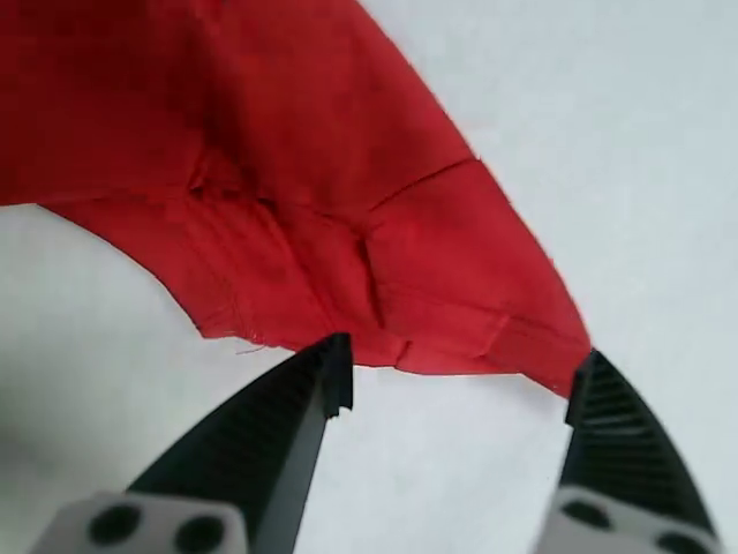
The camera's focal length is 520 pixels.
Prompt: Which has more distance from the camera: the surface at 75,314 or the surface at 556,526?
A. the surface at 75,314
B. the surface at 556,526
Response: A

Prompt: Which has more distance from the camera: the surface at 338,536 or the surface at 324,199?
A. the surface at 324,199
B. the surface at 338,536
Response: B

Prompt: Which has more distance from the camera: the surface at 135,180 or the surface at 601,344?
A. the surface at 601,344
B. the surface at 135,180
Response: A

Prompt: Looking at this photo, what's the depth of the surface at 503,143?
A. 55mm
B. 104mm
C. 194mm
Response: C

